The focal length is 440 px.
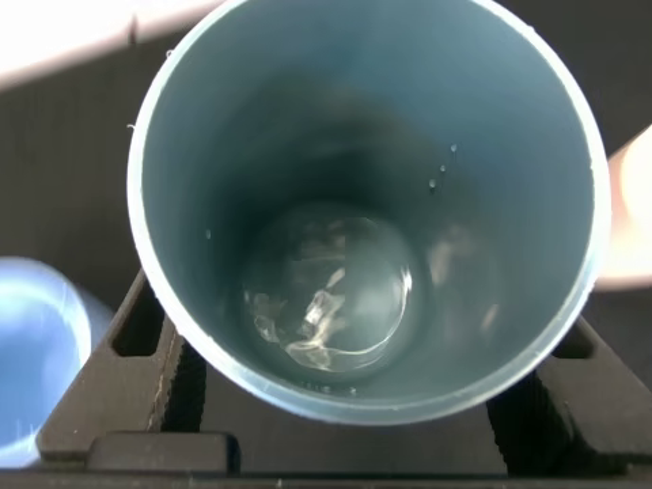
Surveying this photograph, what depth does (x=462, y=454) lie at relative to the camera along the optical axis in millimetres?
264

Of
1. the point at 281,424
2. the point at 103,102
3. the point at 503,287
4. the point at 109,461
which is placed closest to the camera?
the point at 109,461

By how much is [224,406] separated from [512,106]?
235 millimetres

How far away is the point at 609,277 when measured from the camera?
11.03 inches

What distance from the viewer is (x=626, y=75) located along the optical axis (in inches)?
14.49

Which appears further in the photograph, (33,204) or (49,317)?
(33,204)

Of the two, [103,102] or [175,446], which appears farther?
[103,102]

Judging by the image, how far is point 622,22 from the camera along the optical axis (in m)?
0.387

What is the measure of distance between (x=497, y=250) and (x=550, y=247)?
2.1 cm

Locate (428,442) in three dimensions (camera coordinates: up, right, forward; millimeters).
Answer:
(-117, 60, 265)

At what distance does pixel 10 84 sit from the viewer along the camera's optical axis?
0.311 m

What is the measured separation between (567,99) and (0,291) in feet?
0.721

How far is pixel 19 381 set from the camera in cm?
18.1

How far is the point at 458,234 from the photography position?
0.122m

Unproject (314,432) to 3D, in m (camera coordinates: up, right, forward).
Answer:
(-0.112, -0.007, 0.261)

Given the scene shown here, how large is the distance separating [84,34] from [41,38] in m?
0.031

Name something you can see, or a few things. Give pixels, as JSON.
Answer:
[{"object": "teal tumbler", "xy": [370, 204]}]

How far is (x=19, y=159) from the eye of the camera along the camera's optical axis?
0.295m
